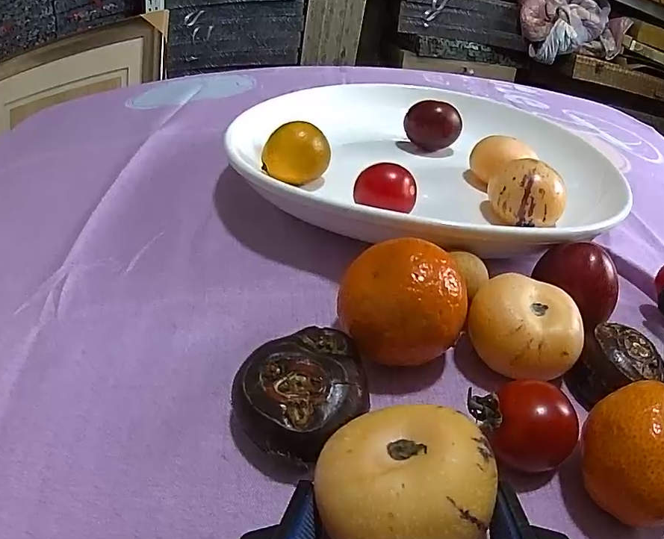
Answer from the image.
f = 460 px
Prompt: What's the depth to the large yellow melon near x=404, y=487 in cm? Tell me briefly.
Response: 9.2 cm.

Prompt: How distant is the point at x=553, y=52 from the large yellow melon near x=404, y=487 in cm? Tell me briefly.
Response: 136.1 cm

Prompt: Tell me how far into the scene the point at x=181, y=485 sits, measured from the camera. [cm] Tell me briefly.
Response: Depth: 12.7 cm.

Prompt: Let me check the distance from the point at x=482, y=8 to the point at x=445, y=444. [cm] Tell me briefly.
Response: About 140.1 cm.

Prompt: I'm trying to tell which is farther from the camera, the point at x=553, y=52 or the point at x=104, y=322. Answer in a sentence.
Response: I'd go with the point at x=553, y=52.

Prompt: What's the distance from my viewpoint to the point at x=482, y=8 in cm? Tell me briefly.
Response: Looks like 115.9 cm.

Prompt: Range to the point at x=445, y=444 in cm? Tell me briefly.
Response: 9.9 cm from the camera.

